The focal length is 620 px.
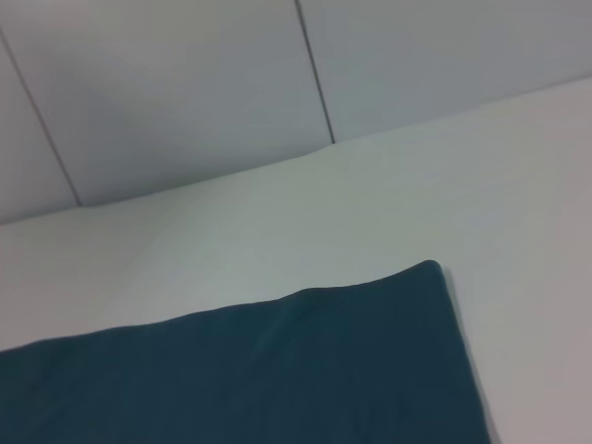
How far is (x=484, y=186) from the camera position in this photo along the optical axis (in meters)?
0.61

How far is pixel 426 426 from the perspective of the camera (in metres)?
0.35

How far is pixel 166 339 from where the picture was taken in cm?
50.7

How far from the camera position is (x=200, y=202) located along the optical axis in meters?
0.81

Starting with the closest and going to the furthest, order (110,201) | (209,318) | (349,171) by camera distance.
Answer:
(209,318) → (349,171) → (110,201)

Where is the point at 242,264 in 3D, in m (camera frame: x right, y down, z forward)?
(-0.052, 0.042, 0.601)

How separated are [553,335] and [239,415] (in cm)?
20.4

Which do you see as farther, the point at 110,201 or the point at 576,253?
the point at 110,201

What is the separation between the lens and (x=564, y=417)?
330 mm

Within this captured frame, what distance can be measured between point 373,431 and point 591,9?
0.64 metres

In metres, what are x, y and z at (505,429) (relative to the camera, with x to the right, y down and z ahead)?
(0.111, 0.110, 0.333)

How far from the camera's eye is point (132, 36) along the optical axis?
0.81m

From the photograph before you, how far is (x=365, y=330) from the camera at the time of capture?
0.44 metres

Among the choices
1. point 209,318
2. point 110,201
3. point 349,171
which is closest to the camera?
point 209,318

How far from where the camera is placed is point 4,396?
0.50 m

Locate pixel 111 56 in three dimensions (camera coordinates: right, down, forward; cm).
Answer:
(-24.3, -21.9, 82.2)

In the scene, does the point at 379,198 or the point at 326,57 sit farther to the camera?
the point at 326,57

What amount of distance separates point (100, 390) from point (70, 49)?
20.64 inches

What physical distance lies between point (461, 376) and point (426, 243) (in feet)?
0.59

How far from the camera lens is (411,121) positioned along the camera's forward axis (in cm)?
84.1

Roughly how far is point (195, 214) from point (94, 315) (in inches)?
8.56

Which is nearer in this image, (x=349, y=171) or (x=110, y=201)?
(x=349, y=171)

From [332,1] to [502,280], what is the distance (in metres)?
0.46
